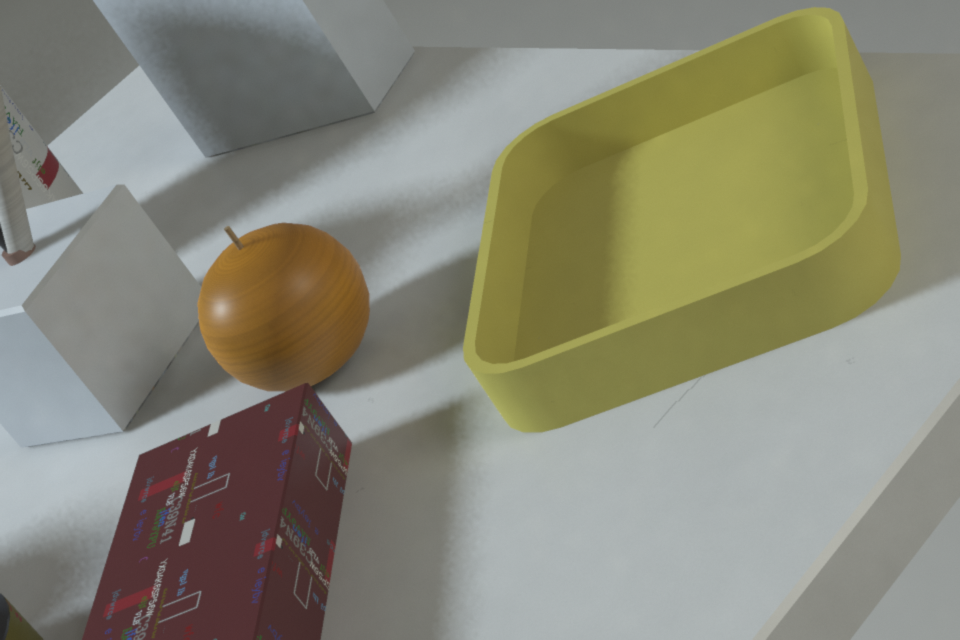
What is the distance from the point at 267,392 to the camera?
0.753 metres

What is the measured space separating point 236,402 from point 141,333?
7.0 centimetres

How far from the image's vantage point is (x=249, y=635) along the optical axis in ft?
1.860

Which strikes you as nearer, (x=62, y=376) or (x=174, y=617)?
(x=174, y=617)

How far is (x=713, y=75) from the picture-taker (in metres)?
0.727

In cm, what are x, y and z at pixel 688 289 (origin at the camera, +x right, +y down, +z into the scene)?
(7.3, -1.1, 64.8)

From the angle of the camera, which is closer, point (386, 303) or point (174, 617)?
point (174, 617)

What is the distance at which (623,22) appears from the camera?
2.510 m

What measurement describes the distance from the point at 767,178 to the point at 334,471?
19.0cm

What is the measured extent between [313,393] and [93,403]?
0.149m

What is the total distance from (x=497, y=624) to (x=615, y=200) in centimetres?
21.5

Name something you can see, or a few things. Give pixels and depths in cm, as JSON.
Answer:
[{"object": "tray", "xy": [683, 224], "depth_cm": 68.3}]

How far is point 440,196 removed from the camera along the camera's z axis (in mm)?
810

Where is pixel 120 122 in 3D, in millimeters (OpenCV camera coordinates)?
(-213, -117, 1104)

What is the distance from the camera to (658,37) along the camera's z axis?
242.0 cm

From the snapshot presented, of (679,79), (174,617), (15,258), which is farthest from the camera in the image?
(15,258)

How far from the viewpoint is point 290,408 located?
2.175 ft

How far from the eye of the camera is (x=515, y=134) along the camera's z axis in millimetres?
820
